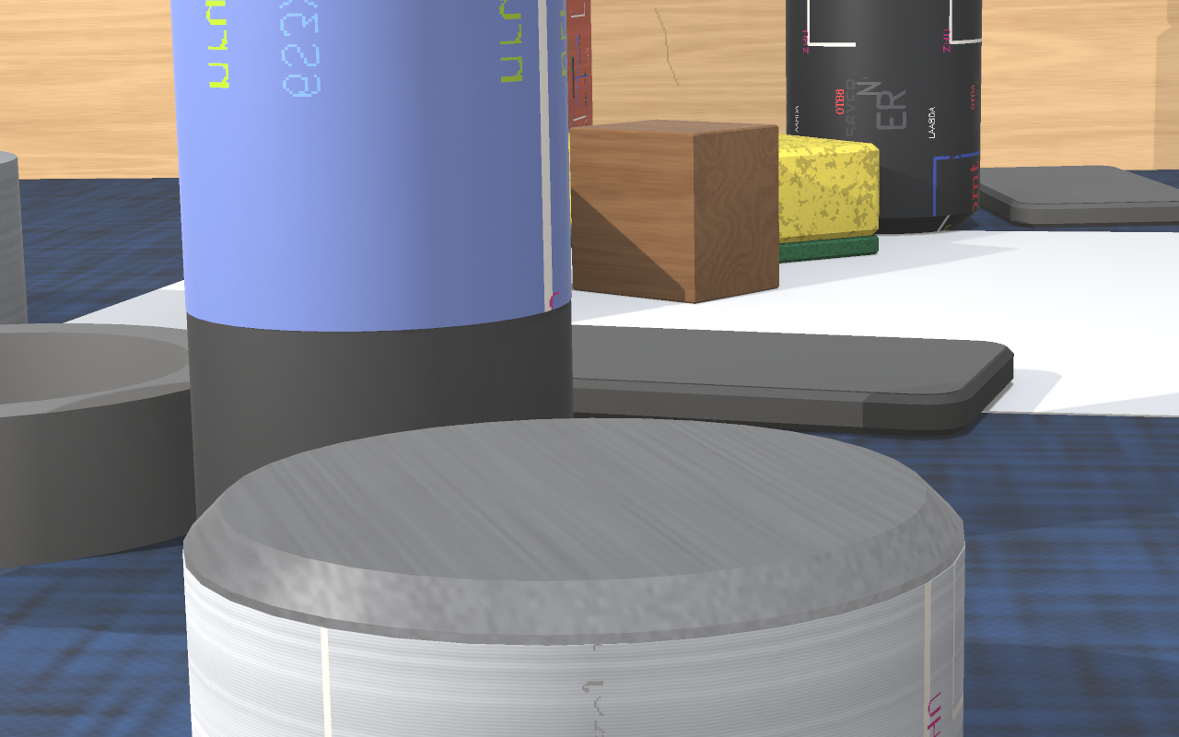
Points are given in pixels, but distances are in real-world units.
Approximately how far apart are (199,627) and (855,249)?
0.490 metres

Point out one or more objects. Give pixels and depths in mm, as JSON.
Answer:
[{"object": "block", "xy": [675, 209], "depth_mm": 614}]

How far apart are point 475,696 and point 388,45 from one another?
135 millimetres

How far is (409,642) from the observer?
212 millimetres

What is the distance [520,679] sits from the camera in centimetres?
21.0

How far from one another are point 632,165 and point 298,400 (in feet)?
0.991

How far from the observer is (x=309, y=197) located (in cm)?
32.5

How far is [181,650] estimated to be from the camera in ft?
1.023

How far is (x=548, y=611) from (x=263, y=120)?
5.35 inches

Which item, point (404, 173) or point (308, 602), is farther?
point (404, 173)

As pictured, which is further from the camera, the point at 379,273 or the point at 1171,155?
the point at 1171,155

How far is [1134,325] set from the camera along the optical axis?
56.6cm

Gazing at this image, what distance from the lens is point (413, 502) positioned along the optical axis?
0.802 ft

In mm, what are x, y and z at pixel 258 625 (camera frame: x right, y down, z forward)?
(-32, 25, 223)

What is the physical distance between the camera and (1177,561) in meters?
0.348

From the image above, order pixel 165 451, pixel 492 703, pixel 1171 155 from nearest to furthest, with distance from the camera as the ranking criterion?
pixel 492 703, pixel 165 451, pixel 1171 155

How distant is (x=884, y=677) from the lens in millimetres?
223

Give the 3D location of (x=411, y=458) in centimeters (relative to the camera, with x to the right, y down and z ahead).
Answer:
(-2.1, 1.0, 26.6)
